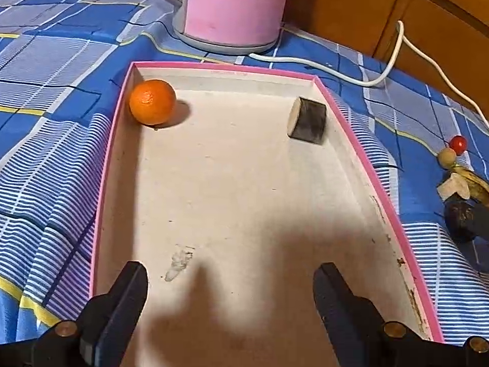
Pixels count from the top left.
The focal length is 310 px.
**What gripper opening do I need for the small orange at (x=151, y=101)? Give it in centimeters.**
3.7

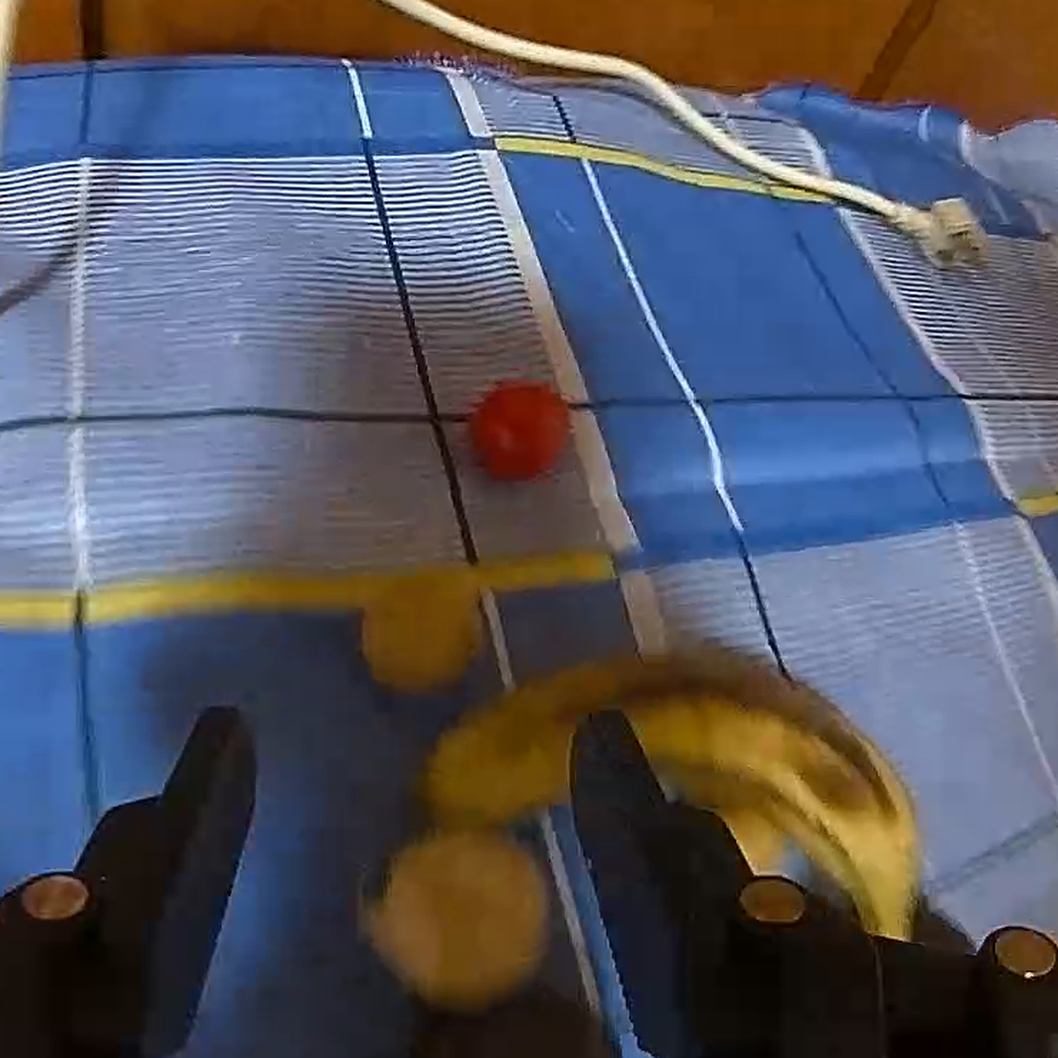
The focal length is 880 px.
**What gripper opening do I need for the red tomato at (x=523, y=421)? Give it in centimeters.**
2.5

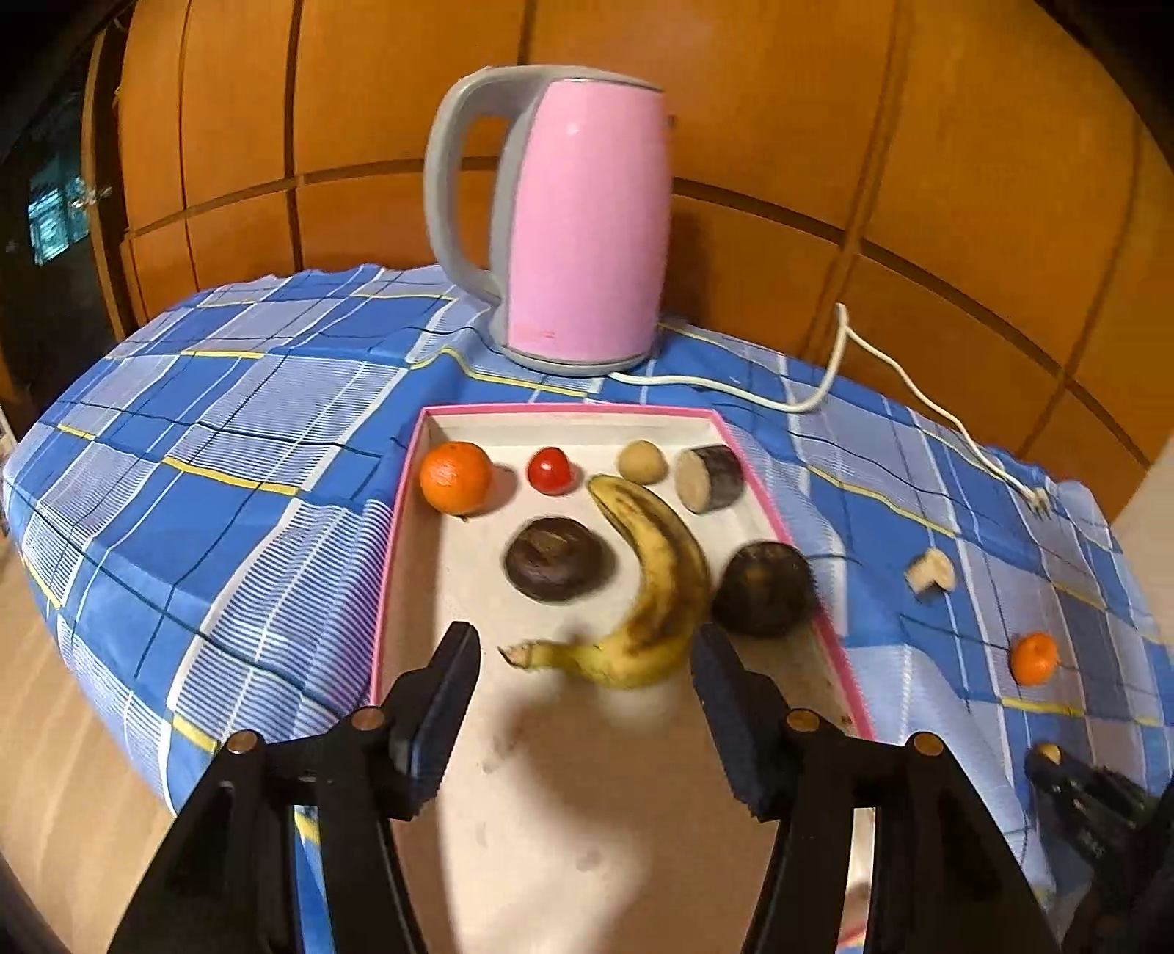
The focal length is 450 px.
**What gripper opening do I need for the small red fruit at (x=548, y=472)? Give it in centimeters.**
2.4

